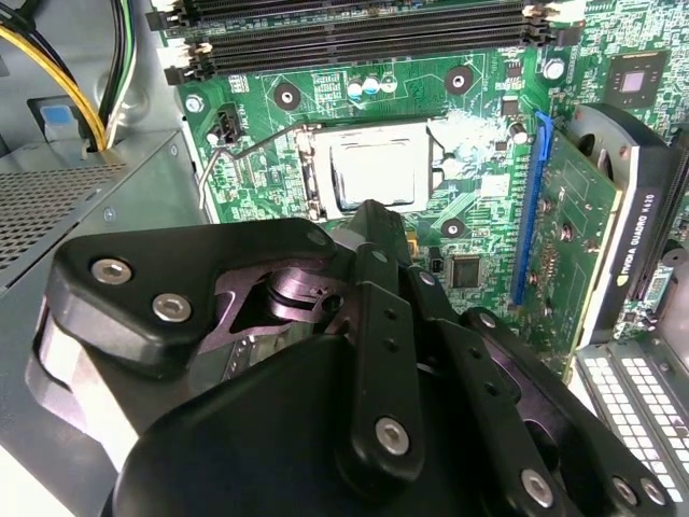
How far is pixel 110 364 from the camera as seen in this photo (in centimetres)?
6.8

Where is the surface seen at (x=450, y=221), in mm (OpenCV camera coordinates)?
(56, -18, 224)

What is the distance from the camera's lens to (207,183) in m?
0.223

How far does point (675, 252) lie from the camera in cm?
21.6

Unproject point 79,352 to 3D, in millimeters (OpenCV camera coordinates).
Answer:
(-43, 16, 69)

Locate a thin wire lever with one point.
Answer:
[238,153]

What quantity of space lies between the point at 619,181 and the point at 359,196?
0.112 meters

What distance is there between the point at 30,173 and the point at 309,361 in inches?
7.02

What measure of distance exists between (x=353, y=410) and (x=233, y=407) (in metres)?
0.018

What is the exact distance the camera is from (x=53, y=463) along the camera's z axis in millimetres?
124

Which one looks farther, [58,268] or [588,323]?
[588,323]

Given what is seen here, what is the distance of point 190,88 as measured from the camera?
0.635 feet

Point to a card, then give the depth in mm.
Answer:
(587, 236), 152 mm

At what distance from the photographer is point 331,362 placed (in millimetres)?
82

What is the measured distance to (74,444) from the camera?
0.435 feet

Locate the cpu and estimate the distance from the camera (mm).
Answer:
(375, 176), 206 mm

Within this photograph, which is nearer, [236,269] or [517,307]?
[236,269]

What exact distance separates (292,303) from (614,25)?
0.551 feet

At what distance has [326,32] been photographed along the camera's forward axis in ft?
0.563

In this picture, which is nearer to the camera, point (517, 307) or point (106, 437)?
point (106, 437)
